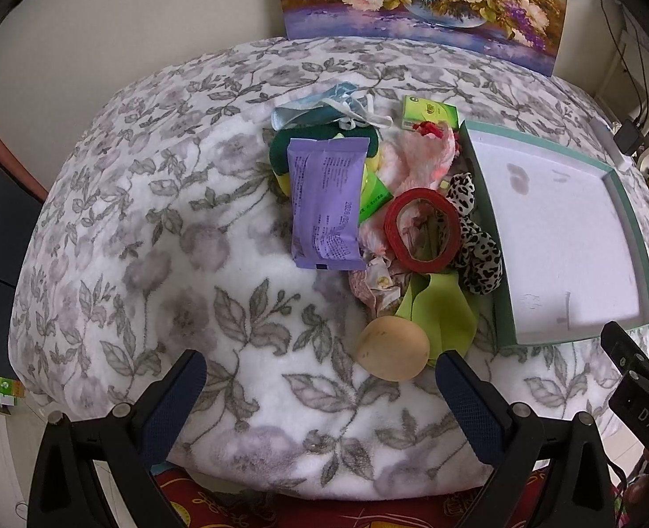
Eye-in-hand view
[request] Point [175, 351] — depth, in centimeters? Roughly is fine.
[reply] approx. 20 cm
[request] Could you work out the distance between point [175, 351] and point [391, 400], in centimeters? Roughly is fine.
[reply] approx. 18 cm
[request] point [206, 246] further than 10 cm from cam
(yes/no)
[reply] yes
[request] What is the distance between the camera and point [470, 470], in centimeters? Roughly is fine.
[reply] approx. 14 cm
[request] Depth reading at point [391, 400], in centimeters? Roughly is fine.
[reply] approx. 18 cm
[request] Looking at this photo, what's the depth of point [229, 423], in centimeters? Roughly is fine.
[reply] approx. 18 cm
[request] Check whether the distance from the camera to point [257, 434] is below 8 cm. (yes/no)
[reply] no
